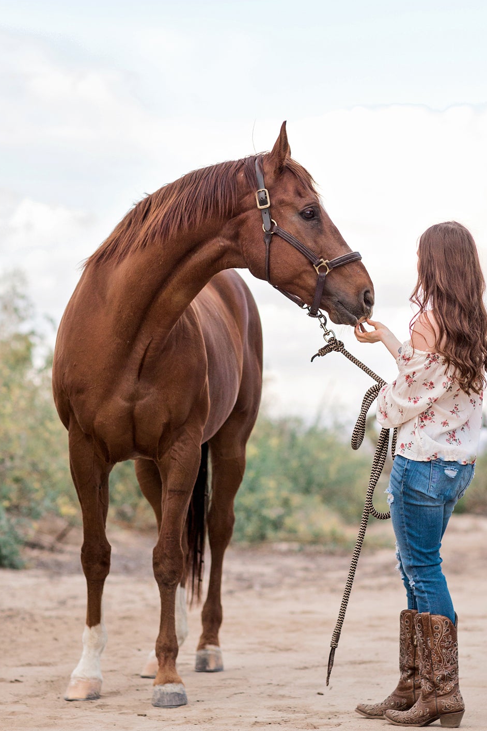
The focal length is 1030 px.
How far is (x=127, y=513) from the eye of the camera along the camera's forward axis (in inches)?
485

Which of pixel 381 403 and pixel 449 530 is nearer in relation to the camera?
pixel 381 403

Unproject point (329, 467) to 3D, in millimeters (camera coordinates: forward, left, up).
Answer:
(13660, -1144, -1342)

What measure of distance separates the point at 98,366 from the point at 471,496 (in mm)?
11460

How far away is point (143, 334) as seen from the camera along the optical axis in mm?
4621

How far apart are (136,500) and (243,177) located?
25.5 ft

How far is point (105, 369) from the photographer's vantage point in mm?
4620

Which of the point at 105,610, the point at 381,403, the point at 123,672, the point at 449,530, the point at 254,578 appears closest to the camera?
the point at 381,403

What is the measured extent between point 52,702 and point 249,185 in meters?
2.39

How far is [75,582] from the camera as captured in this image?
8.70 metres

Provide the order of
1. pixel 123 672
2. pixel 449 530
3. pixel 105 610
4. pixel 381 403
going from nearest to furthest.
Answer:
pixel 381 403, pixel 123 672, pixel 105 610, pixel 449 530

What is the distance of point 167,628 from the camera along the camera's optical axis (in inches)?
186

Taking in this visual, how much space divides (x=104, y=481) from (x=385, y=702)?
165 centimetres

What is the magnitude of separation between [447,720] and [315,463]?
9797 mm

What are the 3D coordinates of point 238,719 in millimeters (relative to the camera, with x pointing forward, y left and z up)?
(4168, 18, -1395)

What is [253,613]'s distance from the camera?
7.58 meters

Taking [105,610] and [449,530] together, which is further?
[449,530]

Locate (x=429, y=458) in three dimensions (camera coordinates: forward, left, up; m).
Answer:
(3.89, -0.70, -0.35)

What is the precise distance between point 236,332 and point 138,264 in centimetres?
148

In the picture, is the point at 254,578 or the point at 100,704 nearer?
the point at 100,704

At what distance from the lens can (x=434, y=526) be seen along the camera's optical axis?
394 centimetres

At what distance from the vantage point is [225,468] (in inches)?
237

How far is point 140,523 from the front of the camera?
12045 millimetres
